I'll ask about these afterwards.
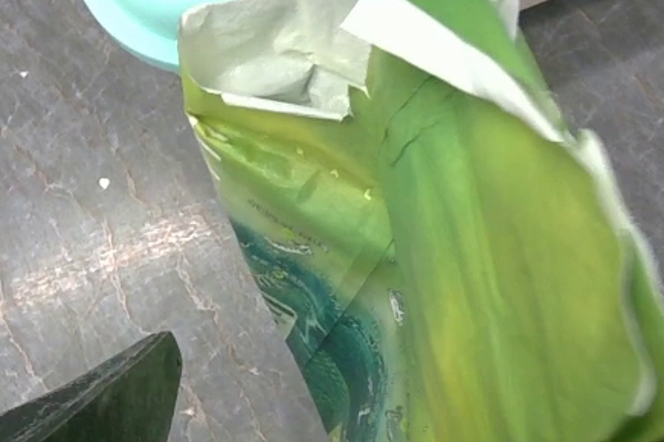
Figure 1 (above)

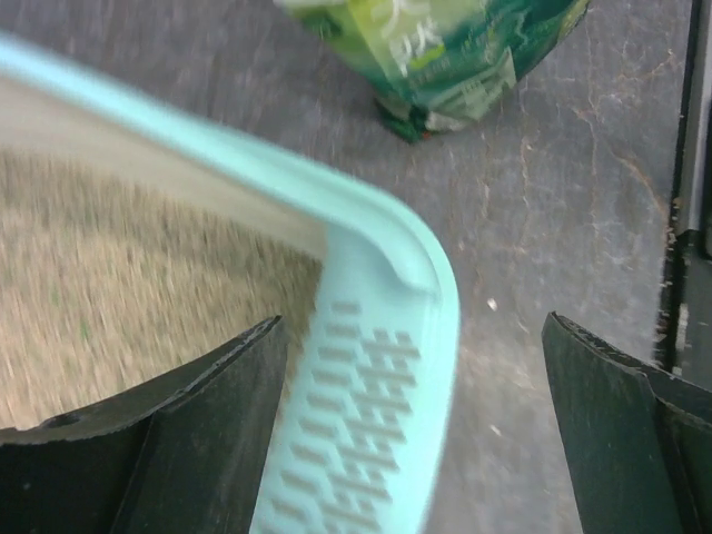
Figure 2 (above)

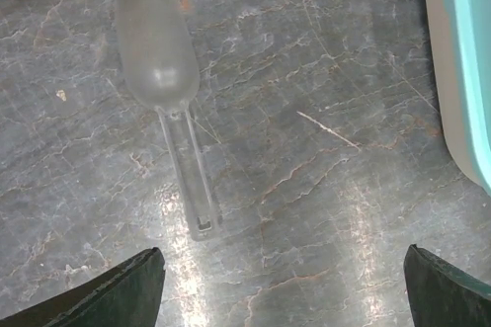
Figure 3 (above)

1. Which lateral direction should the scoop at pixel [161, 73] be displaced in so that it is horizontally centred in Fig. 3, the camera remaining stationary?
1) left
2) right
2)
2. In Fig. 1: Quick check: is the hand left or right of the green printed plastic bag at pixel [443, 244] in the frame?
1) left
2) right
1)
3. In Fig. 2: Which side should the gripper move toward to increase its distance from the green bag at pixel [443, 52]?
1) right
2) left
2)
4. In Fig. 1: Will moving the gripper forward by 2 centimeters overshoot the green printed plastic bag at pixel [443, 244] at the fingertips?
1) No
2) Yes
2)
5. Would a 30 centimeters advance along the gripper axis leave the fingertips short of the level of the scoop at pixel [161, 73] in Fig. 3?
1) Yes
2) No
2)
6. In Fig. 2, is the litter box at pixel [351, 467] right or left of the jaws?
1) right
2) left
2)
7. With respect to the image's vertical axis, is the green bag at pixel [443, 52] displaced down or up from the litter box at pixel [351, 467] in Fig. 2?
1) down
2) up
2)
